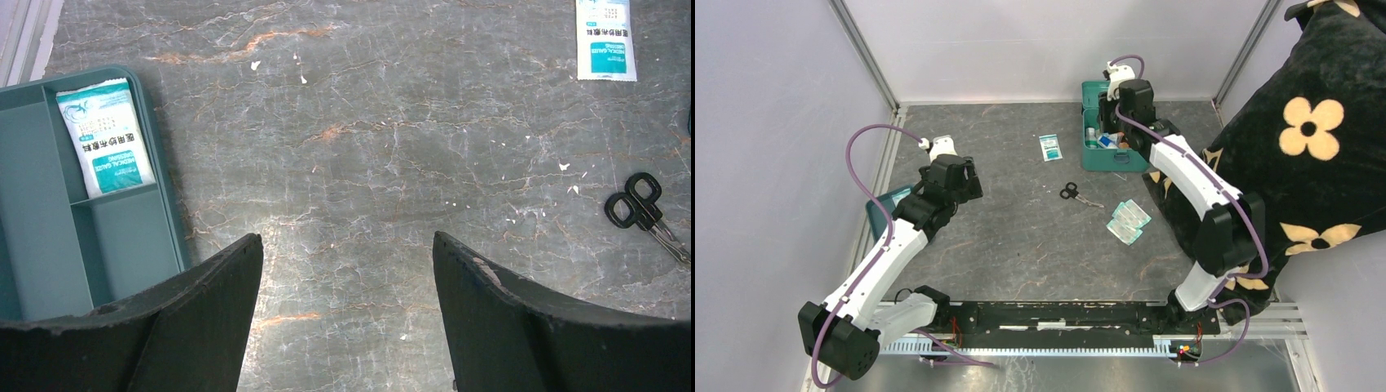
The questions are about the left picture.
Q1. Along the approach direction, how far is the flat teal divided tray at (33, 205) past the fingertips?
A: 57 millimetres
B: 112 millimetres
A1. B

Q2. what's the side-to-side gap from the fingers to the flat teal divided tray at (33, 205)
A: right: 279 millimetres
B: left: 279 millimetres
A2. B

